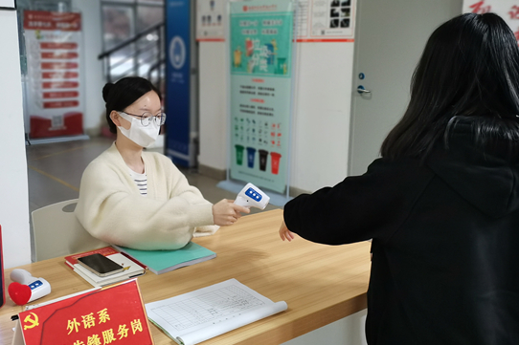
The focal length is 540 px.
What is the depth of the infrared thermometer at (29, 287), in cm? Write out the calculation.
Endpoints: (8, 287), (50, 287)
Physical size: about 11.5 cm
Apparent size = 50 - 8 = 42 px
Depth = focal length * physical size / apparent size = 540 * 11.5 / 42 = 147.9 cm
